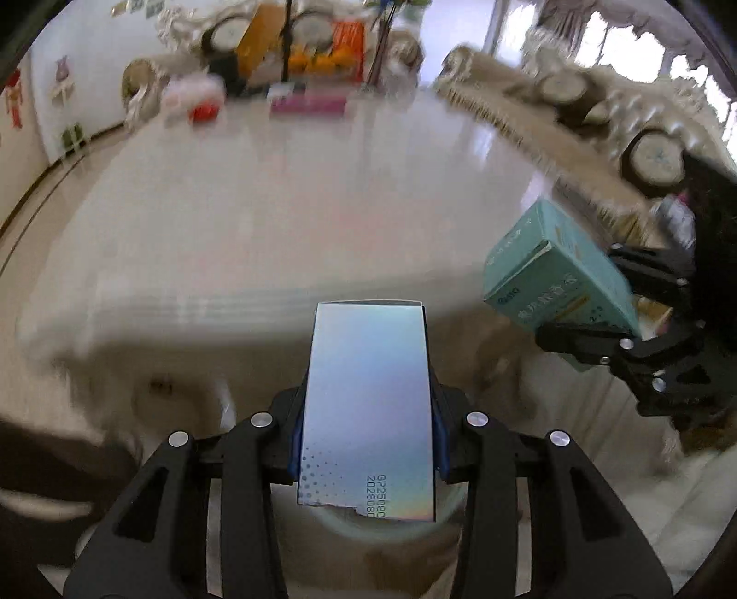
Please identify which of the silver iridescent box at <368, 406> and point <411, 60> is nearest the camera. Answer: The silver iridescent box at <368, 406> is the nearer one.
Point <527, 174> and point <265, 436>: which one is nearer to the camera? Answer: Point <265, 436>, by the look of it.
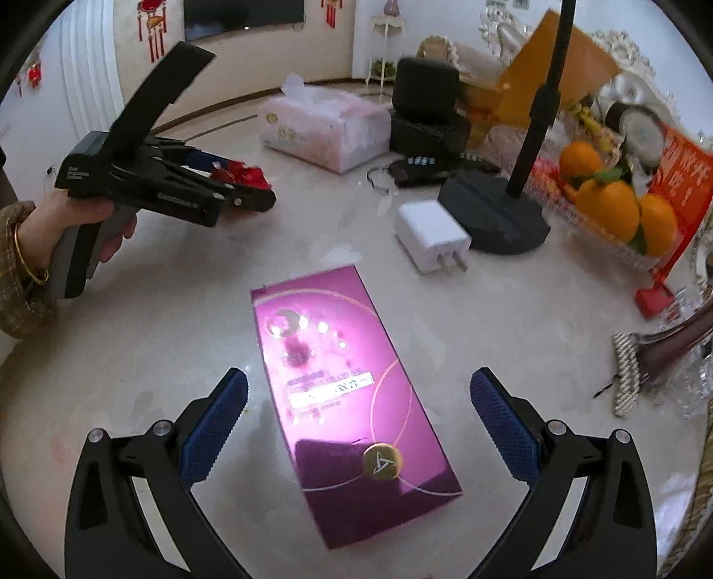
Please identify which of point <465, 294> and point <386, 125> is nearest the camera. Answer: Point <465, 294> is the nearer one.
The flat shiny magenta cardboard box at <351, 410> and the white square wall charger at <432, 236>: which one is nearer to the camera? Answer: The flat shiny magenta cardboard box, by the look of it.
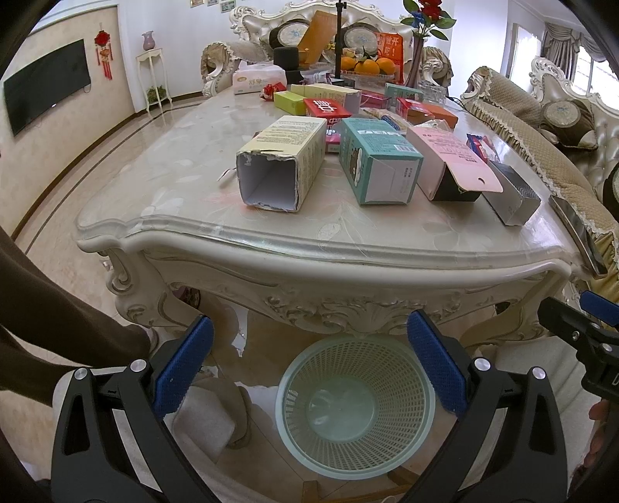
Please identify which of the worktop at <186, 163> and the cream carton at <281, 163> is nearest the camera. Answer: The cream carton is the nearer one.
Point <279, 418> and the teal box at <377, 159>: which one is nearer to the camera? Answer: The teal box at <377, 159>, by the look of it.
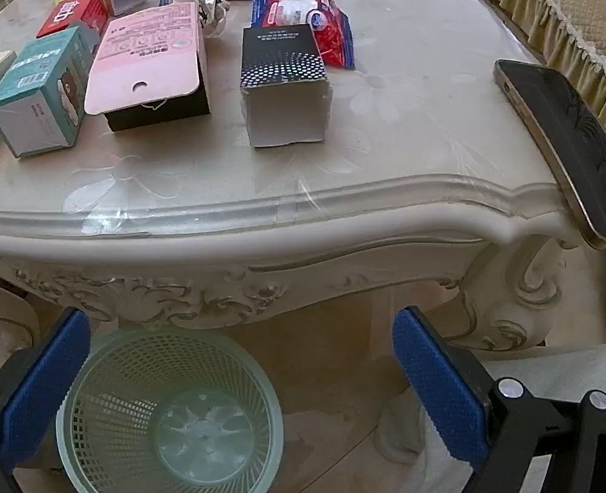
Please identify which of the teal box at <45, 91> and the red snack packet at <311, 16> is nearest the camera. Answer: The teal box is the nearer one.
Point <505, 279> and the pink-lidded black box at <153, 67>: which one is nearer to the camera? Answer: The pink-lidded black box at <153, 67>, by the look of it.
